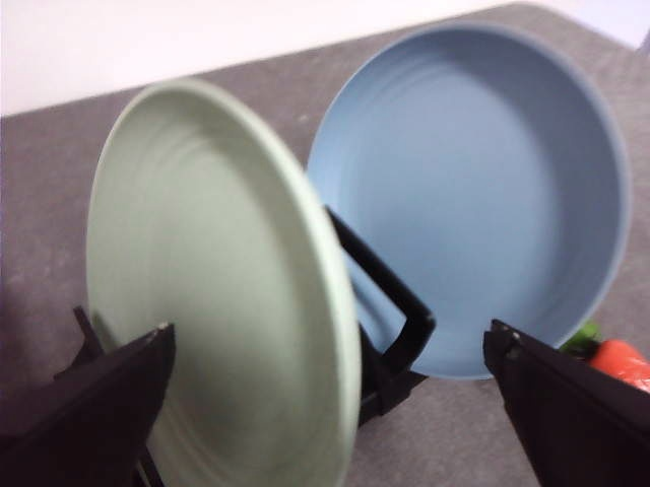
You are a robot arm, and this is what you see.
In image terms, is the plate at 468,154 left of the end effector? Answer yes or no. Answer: No
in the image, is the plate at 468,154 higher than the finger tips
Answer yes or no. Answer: Yes
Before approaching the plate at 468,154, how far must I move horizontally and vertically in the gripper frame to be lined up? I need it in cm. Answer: right by 8.5 / up by 2.3
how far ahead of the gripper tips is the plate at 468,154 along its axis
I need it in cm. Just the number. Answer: 17.3
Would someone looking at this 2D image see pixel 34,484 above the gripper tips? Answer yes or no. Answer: No
